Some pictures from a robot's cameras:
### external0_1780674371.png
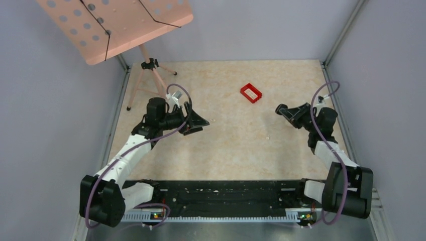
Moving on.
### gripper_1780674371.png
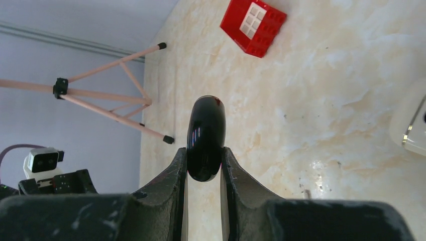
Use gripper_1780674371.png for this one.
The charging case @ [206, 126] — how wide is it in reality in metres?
around 0.022 metres
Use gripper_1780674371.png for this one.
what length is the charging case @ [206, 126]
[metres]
around 0.053 metres
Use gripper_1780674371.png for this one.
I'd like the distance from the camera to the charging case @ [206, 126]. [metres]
around 0.128 metres
